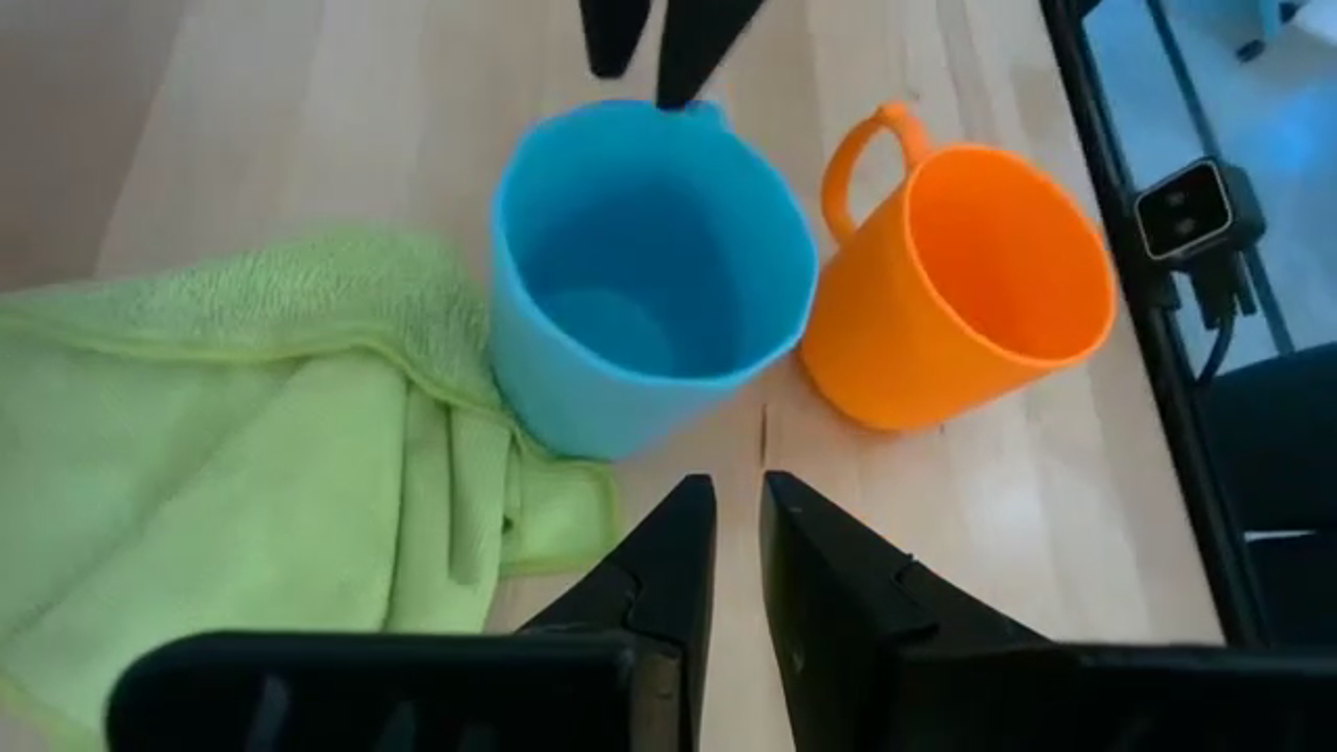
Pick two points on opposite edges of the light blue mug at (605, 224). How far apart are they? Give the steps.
Physical size ≈ 8.7 cm
Edges: (543, 124), (716, 402)
Size in the image = √((716 − 543)² + (402 − 124)²) = 327 px
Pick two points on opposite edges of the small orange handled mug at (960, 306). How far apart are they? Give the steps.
Physical size ≈ 9.9 cm
Edges: (945, 419), (983, 147)
Size in the image = √((983 − 945)² + (419 − 147)²) = 275 px
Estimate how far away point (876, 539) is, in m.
0.079
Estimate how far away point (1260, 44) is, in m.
2.291
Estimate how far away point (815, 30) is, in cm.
37.8
